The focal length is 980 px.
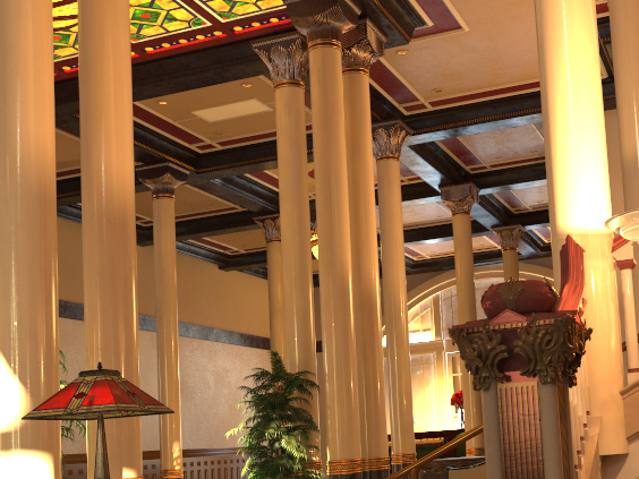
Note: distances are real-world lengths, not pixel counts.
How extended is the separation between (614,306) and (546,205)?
55.8 ft

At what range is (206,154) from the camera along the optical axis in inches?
673

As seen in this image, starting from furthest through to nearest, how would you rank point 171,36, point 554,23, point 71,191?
point 71,191
point 171,36
point 554,23

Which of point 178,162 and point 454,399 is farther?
point 454,399

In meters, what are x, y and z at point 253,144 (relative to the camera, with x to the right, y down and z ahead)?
(-1.09, -1.55, 16.74)

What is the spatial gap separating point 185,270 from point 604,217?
19352mm

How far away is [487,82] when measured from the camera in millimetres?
14498

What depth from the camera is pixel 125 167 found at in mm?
6900

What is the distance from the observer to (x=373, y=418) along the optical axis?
10.8 m

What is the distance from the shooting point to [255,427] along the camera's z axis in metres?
10.3

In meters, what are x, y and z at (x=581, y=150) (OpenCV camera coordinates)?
(1.46, -0.50, 5.49)

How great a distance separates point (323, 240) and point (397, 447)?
191 inches

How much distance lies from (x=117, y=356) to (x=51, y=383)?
0.75m

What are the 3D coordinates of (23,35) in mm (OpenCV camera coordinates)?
(-1768, -1198, 6226)

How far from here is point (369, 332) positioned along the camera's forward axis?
10966mm

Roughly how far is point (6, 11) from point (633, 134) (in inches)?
236

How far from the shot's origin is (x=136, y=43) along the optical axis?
12702mm

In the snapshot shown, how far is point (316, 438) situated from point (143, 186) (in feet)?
26.5

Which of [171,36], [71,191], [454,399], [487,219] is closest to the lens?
[171,36]

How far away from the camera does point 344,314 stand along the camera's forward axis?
33.7 ft

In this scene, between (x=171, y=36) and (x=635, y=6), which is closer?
(x=635, y=6)

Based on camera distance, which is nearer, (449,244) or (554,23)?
(554,23)

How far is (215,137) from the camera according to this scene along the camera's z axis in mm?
16399
